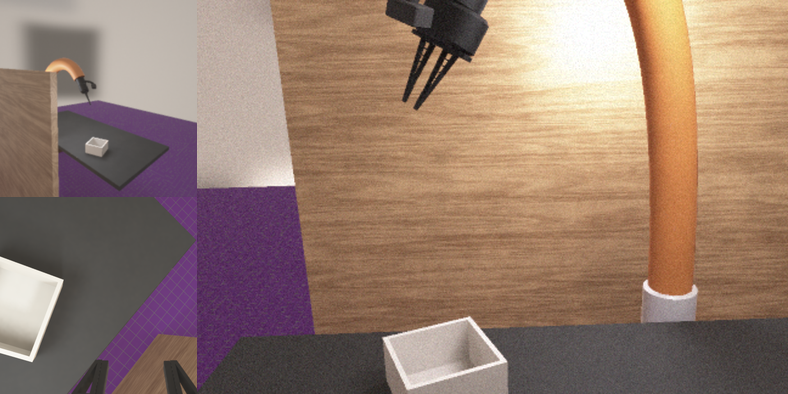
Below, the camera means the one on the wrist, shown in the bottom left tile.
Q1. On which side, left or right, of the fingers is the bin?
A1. left

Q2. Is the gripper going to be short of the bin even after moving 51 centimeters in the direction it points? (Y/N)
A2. N

